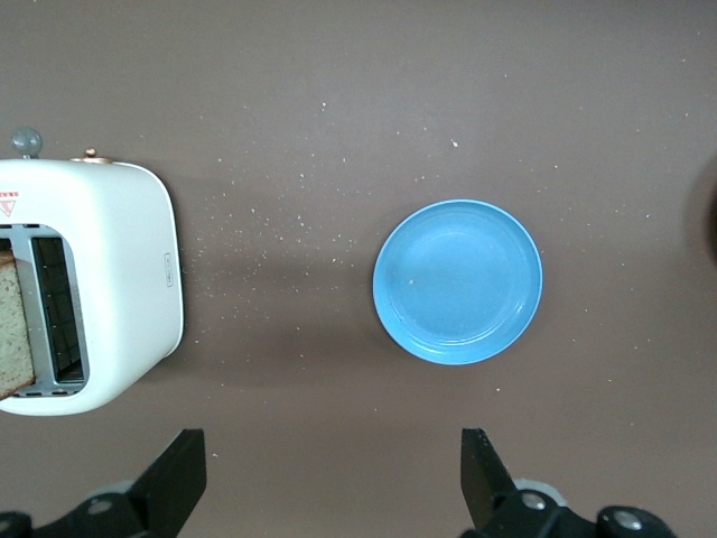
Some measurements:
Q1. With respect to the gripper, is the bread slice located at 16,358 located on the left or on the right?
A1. left

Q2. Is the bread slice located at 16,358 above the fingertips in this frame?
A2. yes

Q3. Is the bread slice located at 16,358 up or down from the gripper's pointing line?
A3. down

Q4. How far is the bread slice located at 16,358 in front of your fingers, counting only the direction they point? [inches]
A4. 7.3

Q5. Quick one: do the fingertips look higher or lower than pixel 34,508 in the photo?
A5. higher

